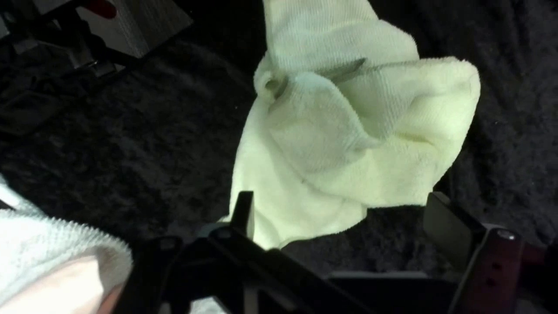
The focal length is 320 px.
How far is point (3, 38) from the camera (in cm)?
24.3
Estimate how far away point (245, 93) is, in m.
0.272
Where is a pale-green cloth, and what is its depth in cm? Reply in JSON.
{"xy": [323, 143], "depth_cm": 22.5}
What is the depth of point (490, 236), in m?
0.115
